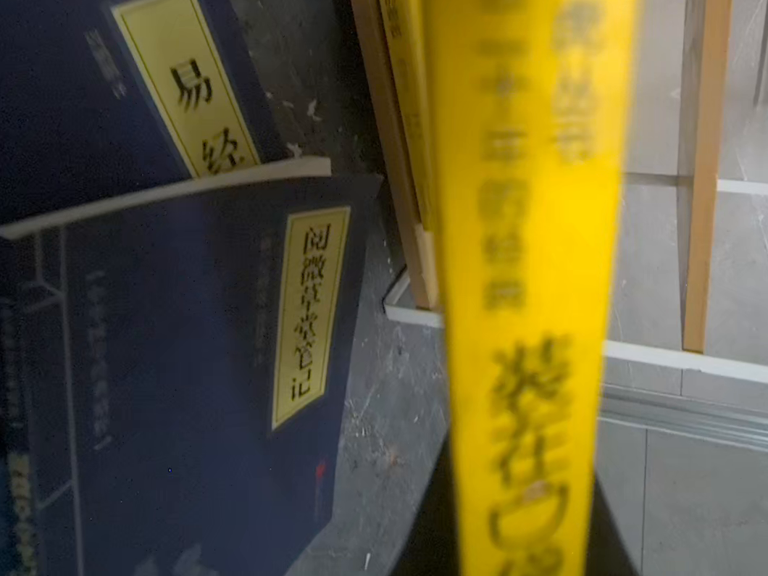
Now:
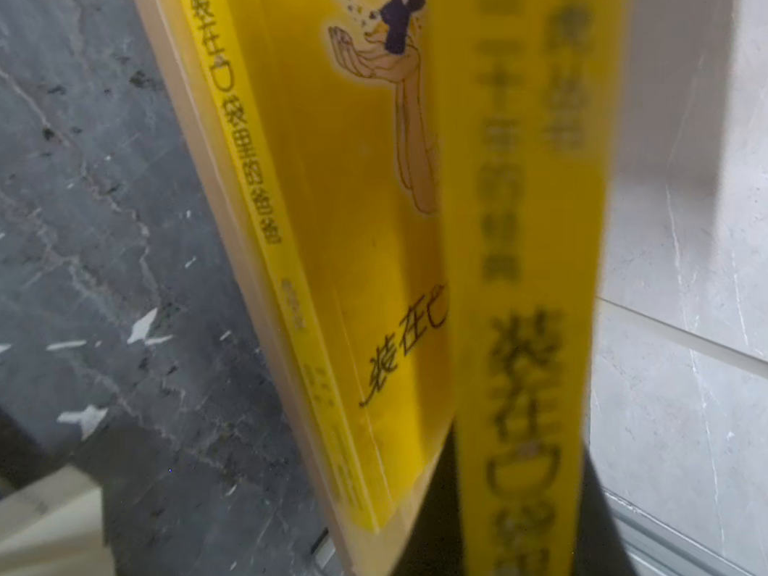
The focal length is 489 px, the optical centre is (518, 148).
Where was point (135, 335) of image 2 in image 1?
[310, 111]
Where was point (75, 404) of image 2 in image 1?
[291, 140]
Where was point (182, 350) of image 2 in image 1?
[326, 129]
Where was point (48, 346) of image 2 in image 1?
[283, 102]
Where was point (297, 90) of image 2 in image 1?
out of view
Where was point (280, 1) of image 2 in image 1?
out of view
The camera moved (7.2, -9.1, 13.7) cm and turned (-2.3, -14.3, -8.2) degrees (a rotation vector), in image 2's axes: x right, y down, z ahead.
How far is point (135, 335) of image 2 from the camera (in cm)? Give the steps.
In image 1: (310, 111)
Lens distortion: small, but non-square pixels can throw off triangulation
Depth by eye ≈ 14.2 cm
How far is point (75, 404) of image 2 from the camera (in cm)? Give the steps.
In image 1: (291, 140)
Lens distortion: small, but non-square pixels can throw off triangulation
Depth by eye ≈ 13.2 cm
